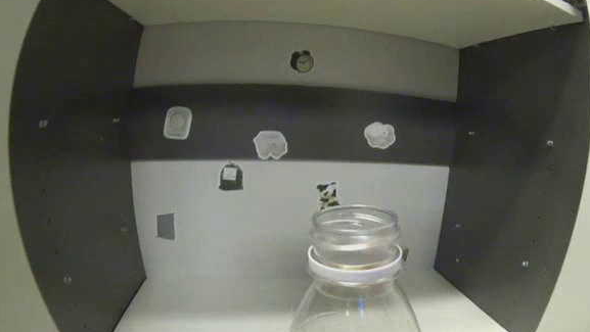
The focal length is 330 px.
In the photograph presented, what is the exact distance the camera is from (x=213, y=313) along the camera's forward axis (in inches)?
14.38

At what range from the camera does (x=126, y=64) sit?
1.213 ft

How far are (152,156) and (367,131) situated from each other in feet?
1.002

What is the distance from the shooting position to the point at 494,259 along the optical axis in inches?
13.10

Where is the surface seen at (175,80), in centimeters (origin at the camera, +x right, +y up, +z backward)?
(-16.7, 13.7, -41.9)

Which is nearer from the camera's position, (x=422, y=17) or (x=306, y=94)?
(x=422, y=17)

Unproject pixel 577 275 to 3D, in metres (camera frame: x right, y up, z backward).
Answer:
(0.244, -0.101, -0.191)

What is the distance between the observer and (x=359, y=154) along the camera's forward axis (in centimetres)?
45.8

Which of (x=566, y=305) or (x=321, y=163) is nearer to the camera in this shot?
(x=566, y=305)

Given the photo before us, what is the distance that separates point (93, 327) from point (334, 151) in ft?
1.289

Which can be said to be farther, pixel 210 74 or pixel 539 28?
pixel 210 74

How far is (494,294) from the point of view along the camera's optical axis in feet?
1.046

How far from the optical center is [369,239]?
0.327 ft

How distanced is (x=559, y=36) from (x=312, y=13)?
0.295m

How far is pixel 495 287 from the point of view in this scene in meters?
0.319

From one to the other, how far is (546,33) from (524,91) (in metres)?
0.089

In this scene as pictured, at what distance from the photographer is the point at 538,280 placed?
249 millimetres

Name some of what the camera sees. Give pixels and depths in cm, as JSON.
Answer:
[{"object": "back wall", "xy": [286, 216], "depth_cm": 46.2}]
